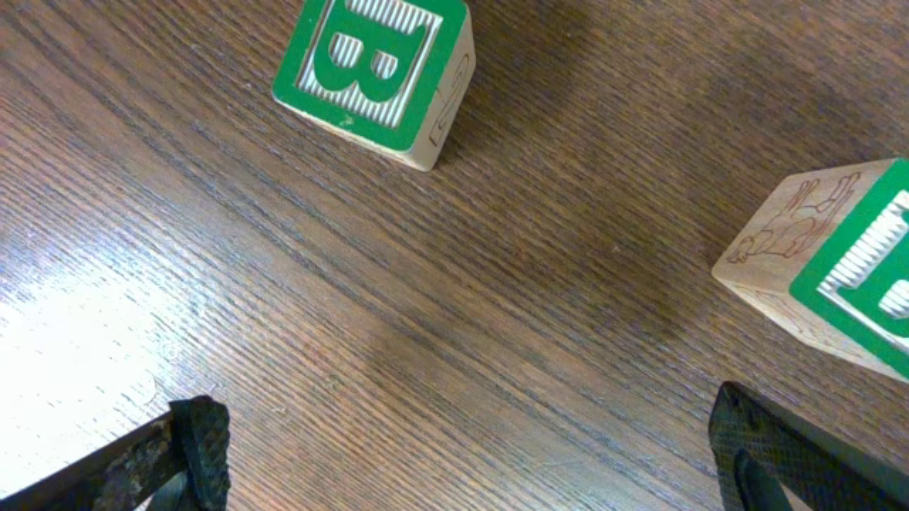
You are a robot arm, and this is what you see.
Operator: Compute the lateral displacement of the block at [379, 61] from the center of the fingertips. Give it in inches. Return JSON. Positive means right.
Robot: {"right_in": -0.6}
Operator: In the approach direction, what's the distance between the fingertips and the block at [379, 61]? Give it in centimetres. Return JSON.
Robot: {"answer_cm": 2.9}
